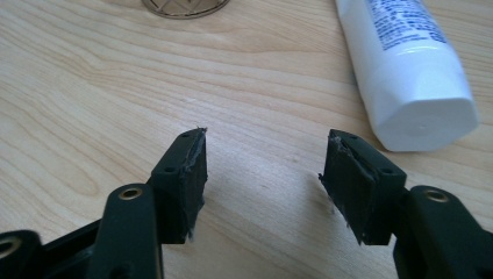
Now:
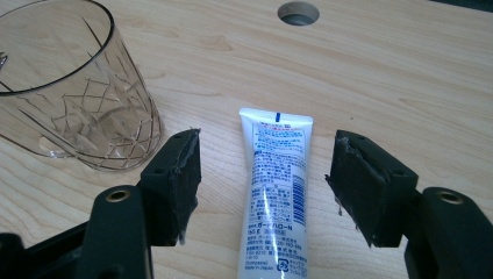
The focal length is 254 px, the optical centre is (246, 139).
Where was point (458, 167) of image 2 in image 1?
out of view
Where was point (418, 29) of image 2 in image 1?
out of view
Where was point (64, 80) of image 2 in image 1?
out of view
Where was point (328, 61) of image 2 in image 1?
out of view
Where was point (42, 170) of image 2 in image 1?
[97, 17]
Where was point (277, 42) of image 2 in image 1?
out of view
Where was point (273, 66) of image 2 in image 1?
out of view
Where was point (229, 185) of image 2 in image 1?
[318, 30]
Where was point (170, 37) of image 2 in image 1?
out of view
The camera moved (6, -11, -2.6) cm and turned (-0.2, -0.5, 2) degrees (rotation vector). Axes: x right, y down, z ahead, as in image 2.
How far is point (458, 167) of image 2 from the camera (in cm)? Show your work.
Same point in image 1: out of view, so can't triangulate
Estimated depth ≈ 19.4 cm
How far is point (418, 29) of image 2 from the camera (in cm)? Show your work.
Same point in image 1: out of view, so can't triangulate
Estimated depth ≈ 27.9 cm
